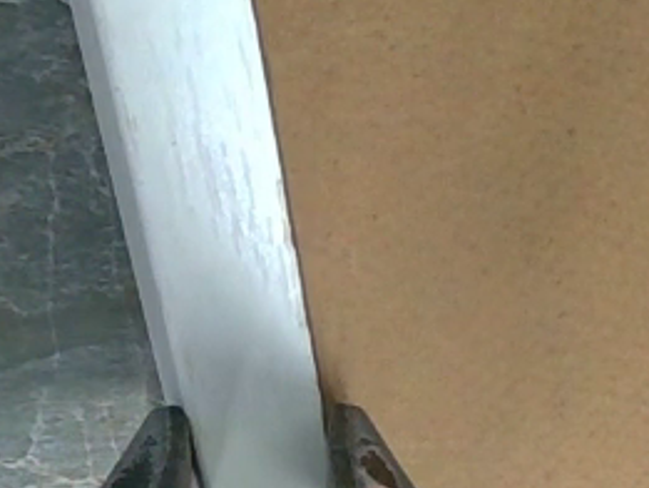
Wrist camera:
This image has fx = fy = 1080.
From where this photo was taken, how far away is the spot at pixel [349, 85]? ~14.4 cm
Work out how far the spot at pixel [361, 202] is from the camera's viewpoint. ~14.8 cm
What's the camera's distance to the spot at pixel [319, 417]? ~15.2 cm
